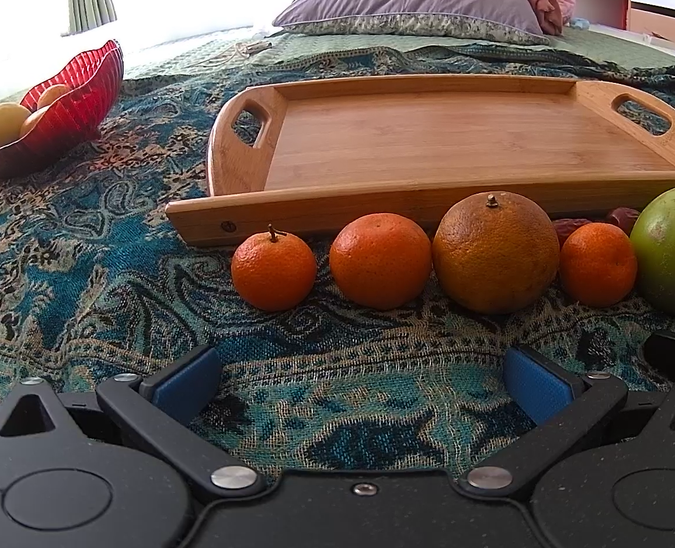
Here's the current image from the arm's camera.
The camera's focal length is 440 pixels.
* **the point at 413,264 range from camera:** 16.2 centimeters
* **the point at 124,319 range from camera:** 16.5 centimeters
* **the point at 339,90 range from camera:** 39.9 centimeters
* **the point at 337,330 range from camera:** 16.3 centimeters
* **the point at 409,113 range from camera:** 34.7 centimeters
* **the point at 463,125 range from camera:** 31.8 centimeters
